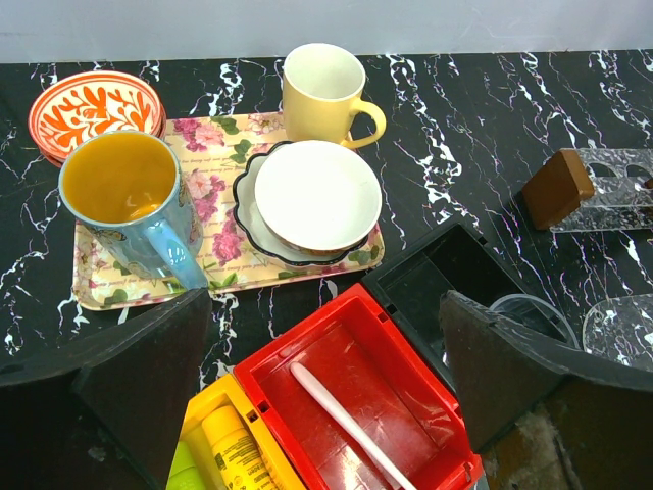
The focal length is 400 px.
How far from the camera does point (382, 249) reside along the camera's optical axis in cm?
41.6

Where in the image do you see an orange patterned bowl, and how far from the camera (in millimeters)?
(97,107), 409 millimeters

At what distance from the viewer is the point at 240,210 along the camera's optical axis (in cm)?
37.1

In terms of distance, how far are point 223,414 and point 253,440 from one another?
30mm

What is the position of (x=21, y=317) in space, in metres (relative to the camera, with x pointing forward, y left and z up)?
(0.352, 0.274, -0.062)

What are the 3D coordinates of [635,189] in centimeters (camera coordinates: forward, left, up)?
(42.8, -33.4, 6.5)

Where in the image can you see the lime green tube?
(176, 475)

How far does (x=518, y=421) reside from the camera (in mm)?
89

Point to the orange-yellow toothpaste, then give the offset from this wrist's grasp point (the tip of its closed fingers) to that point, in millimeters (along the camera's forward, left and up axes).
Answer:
[236, 449], offset (149, 67, -132)

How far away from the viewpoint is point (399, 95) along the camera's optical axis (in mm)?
536

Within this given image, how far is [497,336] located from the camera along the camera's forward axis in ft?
0.330

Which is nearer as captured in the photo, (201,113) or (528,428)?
(528,428)

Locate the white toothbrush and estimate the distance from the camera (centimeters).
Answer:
(347, 419), 32.7 centimeters

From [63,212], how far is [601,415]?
0.464 meters

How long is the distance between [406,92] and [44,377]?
0.551m

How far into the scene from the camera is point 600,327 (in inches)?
16.65

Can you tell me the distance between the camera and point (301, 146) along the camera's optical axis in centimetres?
37.7

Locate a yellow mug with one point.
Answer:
[324, 92]

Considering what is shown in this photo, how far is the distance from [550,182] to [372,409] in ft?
1.017

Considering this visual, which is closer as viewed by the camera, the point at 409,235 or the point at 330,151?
the point at 330,151

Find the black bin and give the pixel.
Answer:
[439,287]

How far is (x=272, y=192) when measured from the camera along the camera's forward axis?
35.3cm

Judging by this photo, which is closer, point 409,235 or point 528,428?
point 528,428
